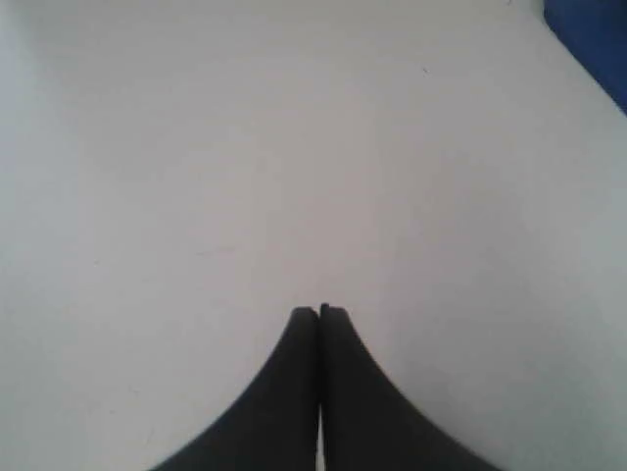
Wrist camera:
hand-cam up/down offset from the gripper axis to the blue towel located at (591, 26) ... Up by 75 millimeters
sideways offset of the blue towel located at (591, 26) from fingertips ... Right by 225 millimeters
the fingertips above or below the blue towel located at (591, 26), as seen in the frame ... Below
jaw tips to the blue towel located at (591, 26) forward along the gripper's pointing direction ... 323 millimeters
